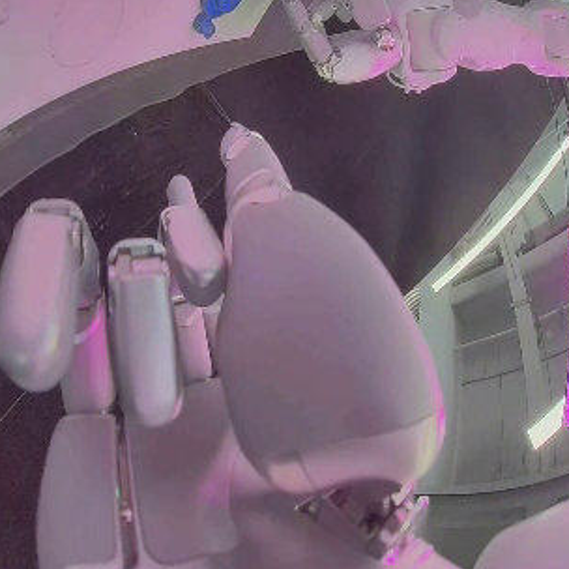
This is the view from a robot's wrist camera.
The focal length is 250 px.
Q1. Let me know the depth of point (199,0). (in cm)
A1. 18.1 centimeters

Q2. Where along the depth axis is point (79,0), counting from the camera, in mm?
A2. 85 millimeters

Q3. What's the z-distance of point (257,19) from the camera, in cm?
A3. 31.2 centimeters

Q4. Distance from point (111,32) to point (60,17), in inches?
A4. 2.2 inches

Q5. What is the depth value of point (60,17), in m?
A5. 0.082 meters

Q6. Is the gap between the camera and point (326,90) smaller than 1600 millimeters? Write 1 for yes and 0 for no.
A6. 1

